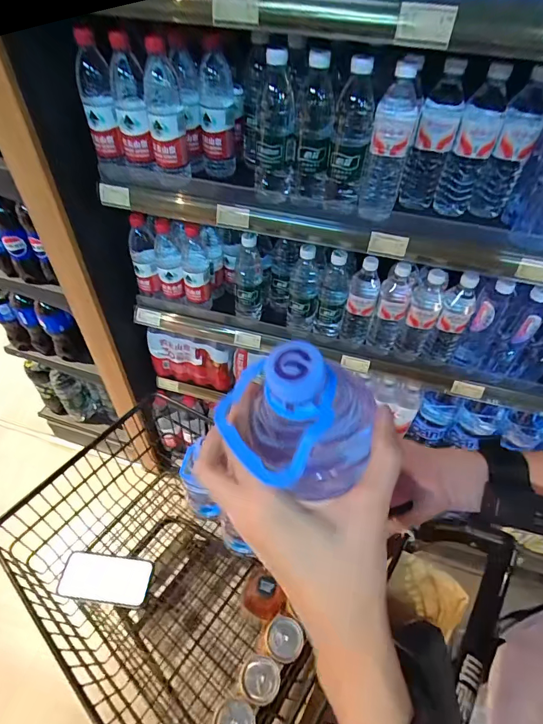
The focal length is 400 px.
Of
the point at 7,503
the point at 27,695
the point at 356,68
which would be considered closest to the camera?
the point at 356,68

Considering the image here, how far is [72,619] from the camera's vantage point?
0.682 m

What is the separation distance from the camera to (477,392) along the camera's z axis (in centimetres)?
89.4

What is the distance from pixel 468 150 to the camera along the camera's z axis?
0.658m

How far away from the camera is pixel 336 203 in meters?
0.700

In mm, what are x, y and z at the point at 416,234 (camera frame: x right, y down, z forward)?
(250, -220, 687)

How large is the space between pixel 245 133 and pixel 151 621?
939 mm

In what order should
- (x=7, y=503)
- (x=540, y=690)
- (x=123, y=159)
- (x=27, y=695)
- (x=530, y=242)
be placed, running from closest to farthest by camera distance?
1. (x=540, y=690)
2. (x=530, y=242)
3. (x=123, y=159)
4. (x=27, y=695)
5. (x=7, y=503)

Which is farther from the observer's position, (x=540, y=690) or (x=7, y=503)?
(x=7, y=503)

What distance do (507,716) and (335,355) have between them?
2.253 feet

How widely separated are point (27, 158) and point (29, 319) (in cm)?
58.9

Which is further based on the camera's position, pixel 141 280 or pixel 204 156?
pixel 141 280

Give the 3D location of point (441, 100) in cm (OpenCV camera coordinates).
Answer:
(27.7, -42.5, 64.9)

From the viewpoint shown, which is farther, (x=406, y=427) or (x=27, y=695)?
(x=27, y=695)

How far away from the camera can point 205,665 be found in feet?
2.206

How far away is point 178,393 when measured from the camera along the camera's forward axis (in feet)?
4.108

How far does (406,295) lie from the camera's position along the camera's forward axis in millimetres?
852

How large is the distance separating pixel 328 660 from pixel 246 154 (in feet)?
2.844

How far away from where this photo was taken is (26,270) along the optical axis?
3.314ft

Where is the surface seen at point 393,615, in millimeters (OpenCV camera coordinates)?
(234, 486, 766)

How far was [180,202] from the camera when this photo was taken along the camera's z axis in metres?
0.785

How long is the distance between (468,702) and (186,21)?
889 millimetres

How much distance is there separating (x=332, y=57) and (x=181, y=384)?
2.969ft
